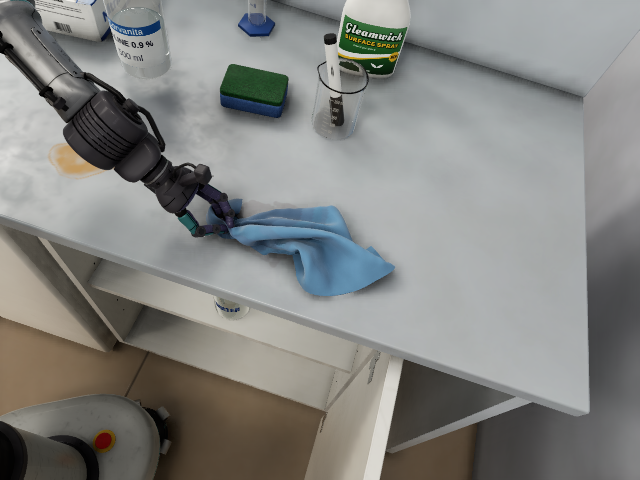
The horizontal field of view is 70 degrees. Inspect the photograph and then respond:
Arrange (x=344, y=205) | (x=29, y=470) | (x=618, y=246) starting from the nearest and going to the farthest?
(x=344, y=205), (x=29, y=470), (x=618, y=246)

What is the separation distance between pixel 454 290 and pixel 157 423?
3.042 feet

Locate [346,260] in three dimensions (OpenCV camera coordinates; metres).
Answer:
(0.033, 0.026, 0.575)

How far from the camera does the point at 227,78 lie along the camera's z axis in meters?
0.690

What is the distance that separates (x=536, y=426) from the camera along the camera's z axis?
1.085 meters

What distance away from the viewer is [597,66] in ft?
2.551

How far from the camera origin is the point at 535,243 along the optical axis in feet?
2.144

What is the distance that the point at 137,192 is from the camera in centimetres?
60.7

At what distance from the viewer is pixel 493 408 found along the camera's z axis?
0.746 m

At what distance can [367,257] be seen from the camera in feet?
1.858

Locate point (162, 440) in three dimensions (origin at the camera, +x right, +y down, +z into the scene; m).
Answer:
(-0.400, 0.510, 1.164)

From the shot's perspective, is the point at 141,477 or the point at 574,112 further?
the point at 141,477

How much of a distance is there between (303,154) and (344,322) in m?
0.263

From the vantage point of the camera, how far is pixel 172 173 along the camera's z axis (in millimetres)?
517

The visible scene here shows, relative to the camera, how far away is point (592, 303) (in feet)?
3.359

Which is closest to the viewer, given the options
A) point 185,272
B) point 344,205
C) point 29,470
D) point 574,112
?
point 185,272

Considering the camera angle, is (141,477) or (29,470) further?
(141,477)

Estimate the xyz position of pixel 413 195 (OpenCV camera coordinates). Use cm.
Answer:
(13.6, -6.5, 66.7)

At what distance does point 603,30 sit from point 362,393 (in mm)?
685

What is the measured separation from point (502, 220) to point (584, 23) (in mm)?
357

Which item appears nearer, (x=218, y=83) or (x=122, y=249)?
(x=122, y=249)

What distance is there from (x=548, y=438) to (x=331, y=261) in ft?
2.565

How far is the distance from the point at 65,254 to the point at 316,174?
0.494 metres
